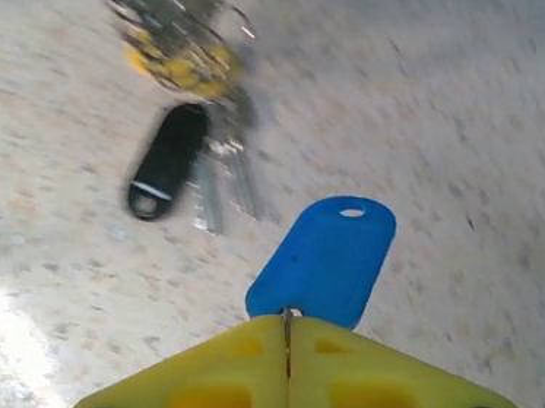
Operator: Swiping on a touchscreen showing this image from the yellow key at [177, 63] straight over to the blue key at [322, 258], would the swipe go left or right?
Robot: right
Operator: To shift a zoomed-in viewing window from the yellow key at [177, 63] over to the blue key at [322, 258], would the window move left or right?
Robot: right
Operator: Suppose the picture is shown in a mirror. Does the black key at [167, 161] then appear on the right?
Robot: yes
Operator: Sorting objects by depth in ascending order, with depth measured from the camera, which comes last, the blue key at [322, 258] or the yellow key at [177, 63]?
Robot: the yellow key
Operator: If a waterline drawn on the image rose steadily from its bottom edge, which of the blue key at [322, 258] or the black key at [167, 161] would it reach first?
Robot: the blue key
